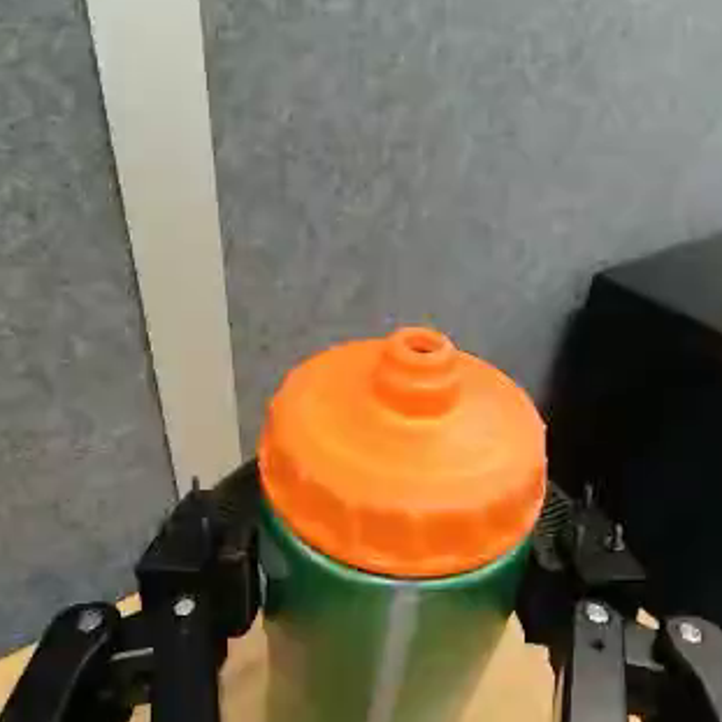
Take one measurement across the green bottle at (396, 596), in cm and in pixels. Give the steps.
True size ≈ 5.7 cm
Opposite edges: (266, 600), (514, 594)
Apparent size = √((514 - 266)² + (600 - 594)²) = 248 px
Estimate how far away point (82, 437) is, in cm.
27.2
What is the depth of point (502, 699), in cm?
27.5
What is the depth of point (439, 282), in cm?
37.8
